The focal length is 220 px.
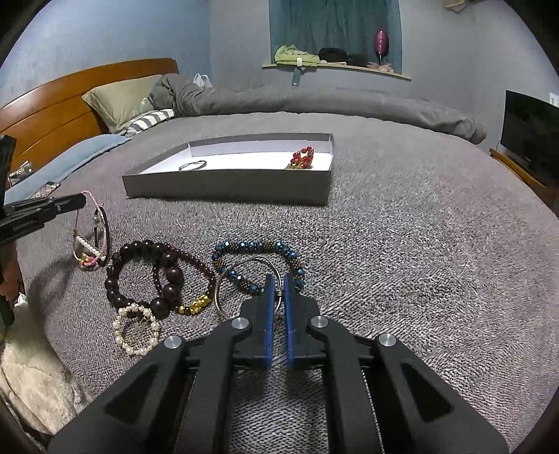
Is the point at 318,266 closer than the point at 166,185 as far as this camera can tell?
Yes

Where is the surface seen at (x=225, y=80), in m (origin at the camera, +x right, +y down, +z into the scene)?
(-0.614, -1.758, 2.065)

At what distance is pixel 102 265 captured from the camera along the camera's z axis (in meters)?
0.174

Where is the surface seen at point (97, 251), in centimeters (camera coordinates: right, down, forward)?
(-20.0, 2.5, 17.8)

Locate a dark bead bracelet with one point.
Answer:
[139, 275]

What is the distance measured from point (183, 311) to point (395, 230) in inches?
7.25

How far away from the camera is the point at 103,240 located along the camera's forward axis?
0.193 meters

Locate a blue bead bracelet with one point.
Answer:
[258,247]

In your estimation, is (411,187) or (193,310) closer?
(193,310)

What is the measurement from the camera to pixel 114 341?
4.50 inches

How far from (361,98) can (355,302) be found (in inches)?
34.74

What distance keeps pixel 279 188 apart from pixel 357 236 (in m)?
0.087

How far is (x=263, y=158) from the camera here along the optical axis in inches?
13.70

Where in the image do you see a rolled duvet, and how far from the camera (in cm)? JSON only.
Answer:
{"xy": [314, 104], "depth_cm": 77.6}

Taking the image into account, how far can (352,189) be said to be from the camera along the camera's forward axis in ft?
0.773

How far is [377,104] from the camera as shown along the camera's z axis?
2.289 ft

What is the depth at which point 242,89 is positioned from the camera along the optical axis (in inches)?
37.51

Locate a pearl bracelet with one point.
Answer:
(136, 331)

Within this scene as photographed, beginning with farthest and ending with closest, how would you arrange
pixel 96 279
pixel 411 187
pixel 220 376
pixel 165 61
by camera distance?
pixel 165 61 > pixel 411 187 > pixel 96 279 > pixel 220 376

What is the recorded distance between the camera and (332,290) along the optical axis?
0.468ft

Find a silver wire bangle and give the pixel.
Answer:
(244, 269)

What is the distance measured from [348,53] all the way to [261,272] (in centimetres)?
274.1

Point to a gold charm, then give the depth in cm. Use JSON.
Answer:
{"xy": [196, 307], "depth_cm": 14.0}
